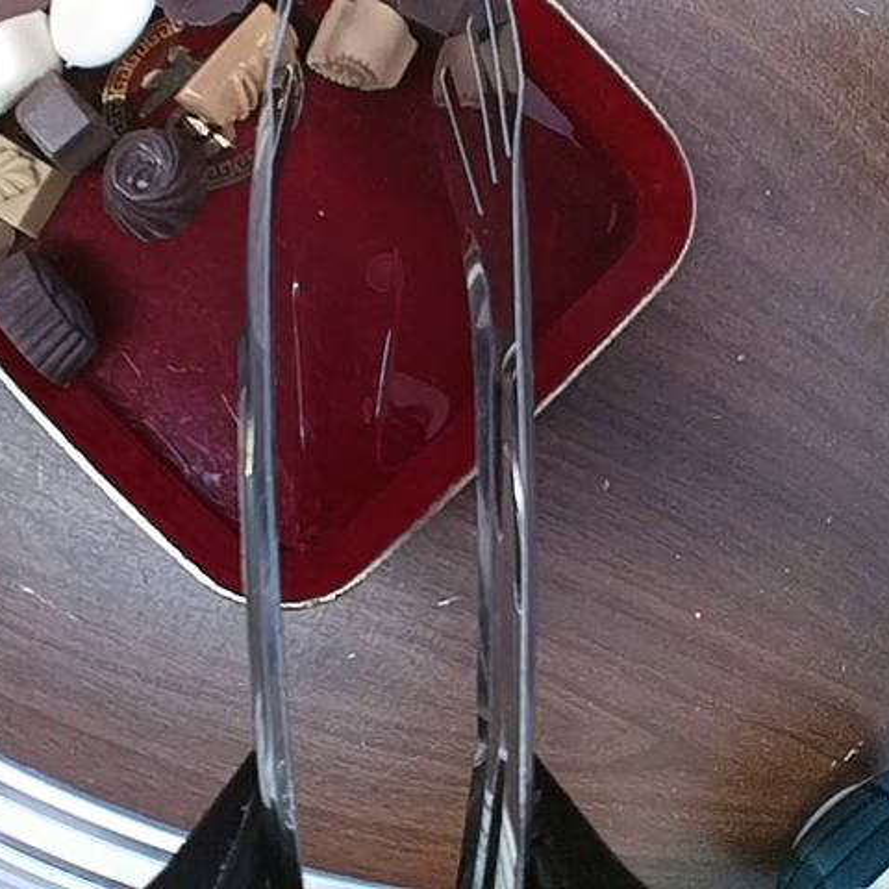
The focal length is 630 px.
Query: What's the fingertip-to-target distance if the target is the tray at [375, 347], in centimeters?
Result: 10.6 cm
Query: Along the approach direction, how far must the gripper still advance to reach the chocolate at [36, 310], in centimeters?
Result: 6.9 cm
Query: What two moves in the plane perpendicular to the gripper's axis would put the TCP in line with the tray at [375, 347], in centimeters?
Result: Left by 0.4 cm, up by 4.4 cm
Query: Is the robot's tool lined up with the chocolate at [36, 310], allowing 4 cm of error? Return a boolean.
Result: False
